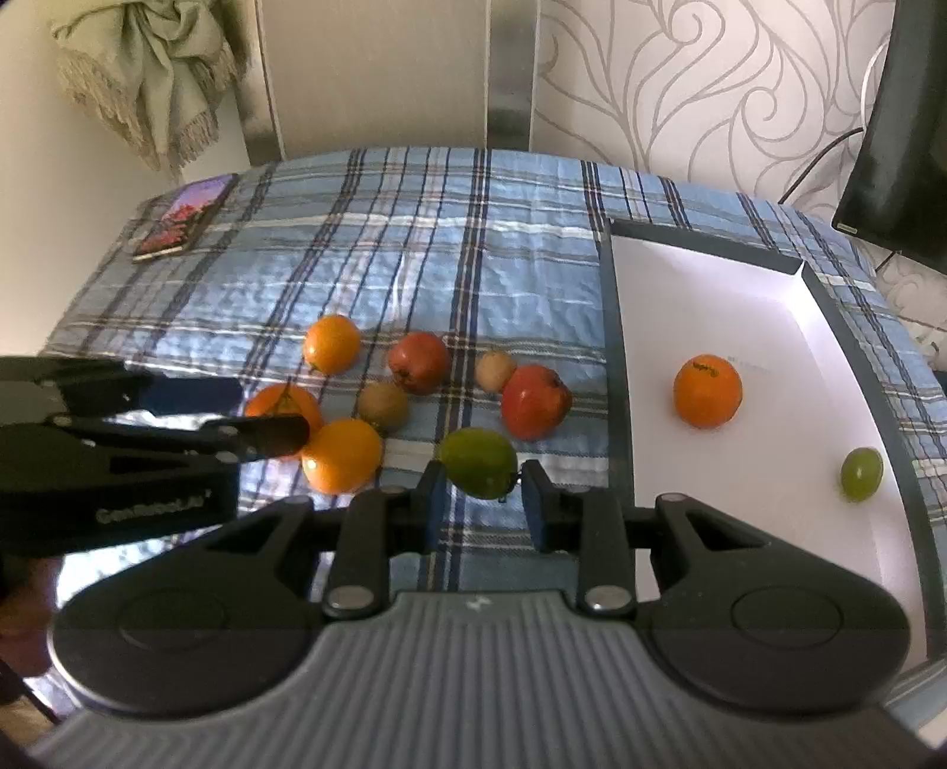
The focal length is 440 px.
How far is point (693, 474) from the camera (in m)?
0.195
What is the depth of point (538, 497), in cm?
10.0
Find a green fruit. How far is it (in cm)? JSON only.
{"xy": [478, 471], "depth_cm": 14.3}
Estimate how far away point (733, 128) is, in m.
0.462
